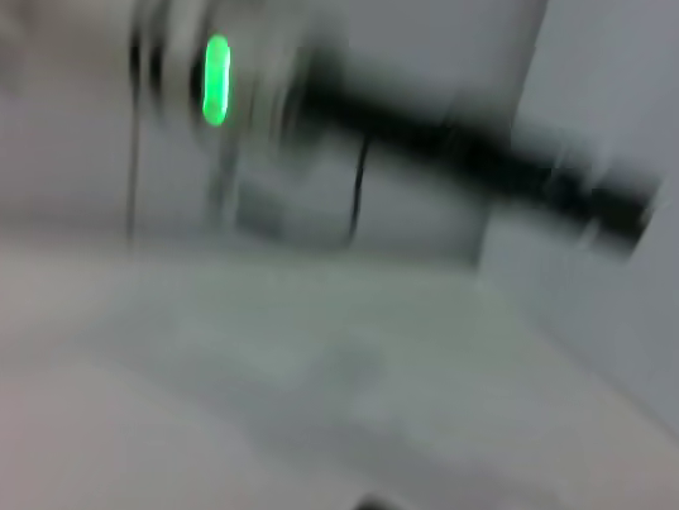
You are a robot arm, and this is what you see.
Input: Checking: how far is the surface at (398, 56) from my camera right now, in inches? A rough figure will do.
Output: 26
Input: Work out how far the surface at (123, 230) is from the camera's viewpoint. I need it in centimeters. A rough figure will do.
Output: 65
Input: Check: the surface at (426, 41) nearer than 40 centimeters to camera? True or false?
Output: False
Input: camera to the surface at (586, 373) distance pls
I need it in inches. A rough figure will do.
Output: 25
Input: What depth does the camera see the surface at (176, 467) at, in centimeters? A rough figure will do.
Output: 45
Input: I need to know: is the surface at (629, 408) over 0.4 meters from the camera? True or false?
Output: True
